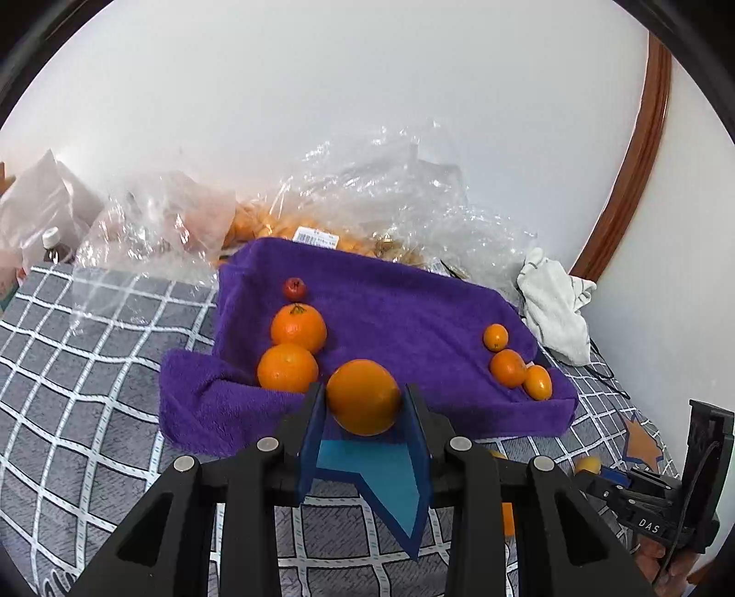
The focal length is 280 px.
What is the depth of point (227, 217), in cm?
29.8
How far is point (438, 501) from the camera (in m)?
0.065
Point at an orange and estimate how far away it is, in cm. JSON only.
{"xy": [363, 397], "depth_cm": 11.2}
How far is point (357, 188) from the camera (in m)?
0.383
